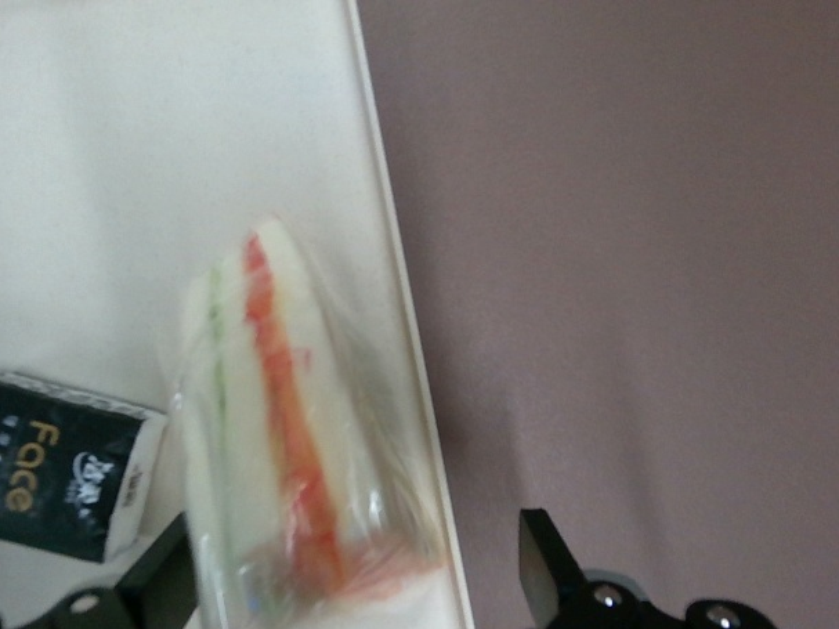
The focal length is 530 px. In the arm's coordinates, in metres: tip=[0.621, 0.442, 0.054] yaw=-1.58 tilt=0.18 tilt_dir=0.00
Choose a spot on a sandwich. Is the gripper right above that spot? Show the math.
Sandwich: pixel (293, 456)
Going straight down, the gripper lands at: (369, 515)
Error right in the image ≈ -0.022 m
Error up in the image ≈ 0.018 m
Image right, in the arm's axes = (cos(yaw), sin(yaw)) = (cos(-1.58), sin(-1.58)) = (-0.009, -1.000)
Image up, in the arm's axes = (-sin(yaw), cos(yaw)) = (1.000, -0.009)
Move = error right × image right + error up × image up = -0.022 × (-0.009, -1.000) + 0.018 × (1.000, -0.009) = (0.018, 0.022) m
Target = tip + move = (0.621, 0.442) + (0.018, 0.022) = (0.639, 0.464) m
Distance to move = √(0.018² + 0.022²) = 0.028 m
Lined up (within 0.02 m)? 0.028 ≥ 0.02, so no
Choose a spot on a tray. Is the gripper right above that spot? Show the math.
Tray: pixel (94, 166)
Going straight down, the gripper lands at: (369, 515)
Error right in the image ≈ -0.118 m
Error up in the image ≈ 0.128 m
Image right, in the arm's axes = (cos(yaw), sin(yaw)) = (cos(-1.58), sin(-1.58)) = (-0.009, -1.000)
Image up, in the arm's axes = (-sin(yaw), cos(yaw)) = (1.000, -0.009)
Move = error right × image right + error up × image up = -0.118 × (-0.009, -1.000) + 0.128 × (1.000, -0.009) = (0.129, 0.117) m
Target = tip + move = (0.621, 0.442) + (0.129, 0.117) = (0.750, 0.559) m
Distance to move = √(0.129² + 0.117²) = 0.174 m
Lined up (within 0.02 m)? 0.174 ≥ 0.02, so no
